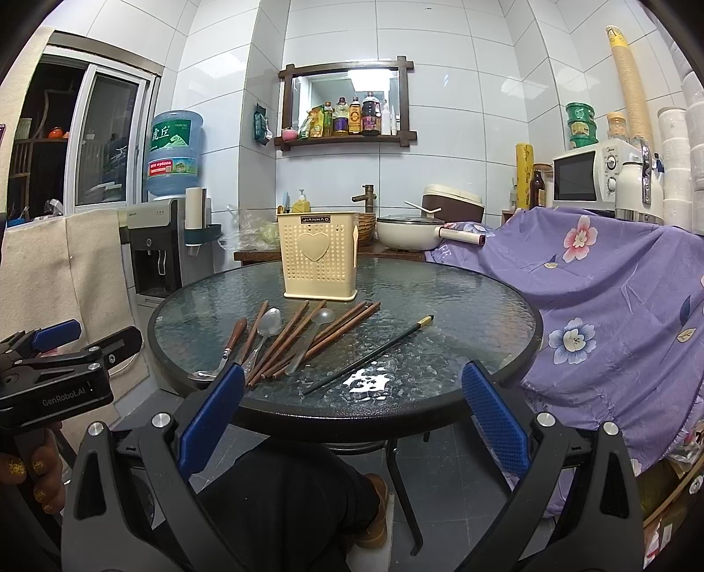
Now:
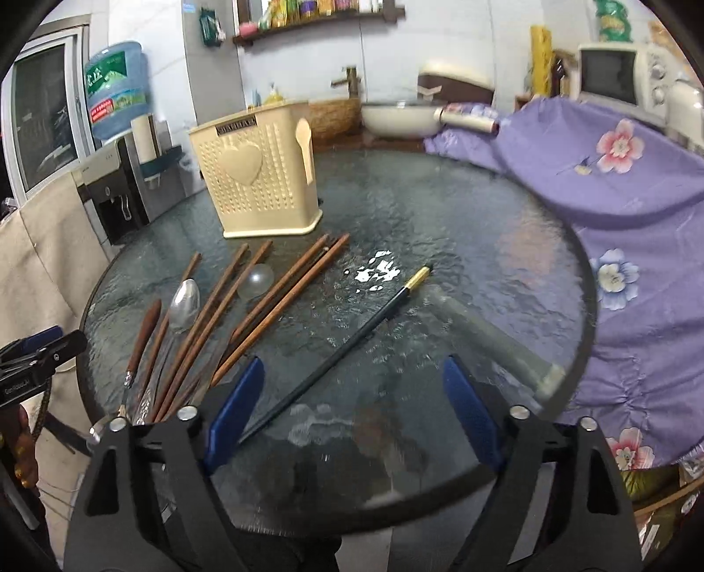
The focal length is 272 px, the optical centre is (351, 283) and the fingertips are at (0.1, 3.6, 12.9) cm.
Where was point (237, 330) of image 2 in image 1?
[318, 335]
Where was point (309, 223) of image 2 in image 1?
[350, 294]
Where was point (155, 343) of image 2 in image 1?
[250, 338]
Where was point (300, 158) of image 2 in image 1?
[353, 250]
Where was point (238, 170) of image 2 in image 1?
[310, 250]
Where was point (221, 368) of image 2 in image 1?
[310, 350]
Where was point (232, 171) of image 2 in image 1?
[306, 249]
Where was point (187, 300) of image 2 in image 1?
[277, 317]
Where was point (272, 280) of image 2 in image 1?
[335, 317]
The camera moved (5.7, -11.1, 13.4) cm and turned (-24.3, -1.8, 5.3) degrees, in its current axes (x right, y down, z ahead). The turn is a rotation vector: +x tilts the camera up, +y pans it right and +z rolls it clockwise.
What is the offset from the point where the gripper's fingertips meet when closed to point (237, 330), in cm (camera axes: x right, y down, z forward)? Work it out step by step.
In image 1: (318, 335)
Lens distortion: small
Corrected for the turn = (318, 335) rotated by (24.3, 1.8, -5.3) degrees = (326, 220)
Parallax in y = 220 - 330 = -110 px
Pixels from centre = 220 - 283 = -63 px
Depth = (focal length × move down - pixels from centre × move ahead) / parallax = (272 × (-11.1) - (-63) × 13.4) / (-110) = (-3019.2 - (-844.2)) / (-110) = -2175 / (-110) = 19.8 cm
Right of the camera ≈ -9.0 cm
Down from the camera ≈ 3.7 cm
From the fingertips = (right, down, depth) - fingertips = (-9.0, 3.7, 19.8) - (0.1, 3.6, 12.9) = (-9.1, 0.1, 6.9) cm
Between the fingers? no
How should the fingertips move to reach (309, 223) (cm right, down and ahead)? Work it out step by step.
In image 1: (350, 294)
Lens distortion: small
Corrected for the turn = (350, 294) rotated by (24.3, 1.8, -5.3) degrees = (354, 173)
Parallax in y = 173 - 223 = -50 px
Pixels from centre = 173 - 283 = -110 px
Depth = (focal length × move down - pixels from centre × move ahead) / parallax = (272 × (-11.1) - (-110) × 13.4) / (-50) = (-3019.2 - (-1474)) / (-50) = -1545.2 / (-50) = 30.9 cm
Right of the camera ≈ -5.0 cm
Down from the camera ≈ -7.1 cm
From the fingertips = (right, down, depth) - fingertips = (-5.0, -7.1, 30.9) - (0.1, 3.6, 12.9) = (-5.1, -10.7, 18.0) cm
Between the fingers? no
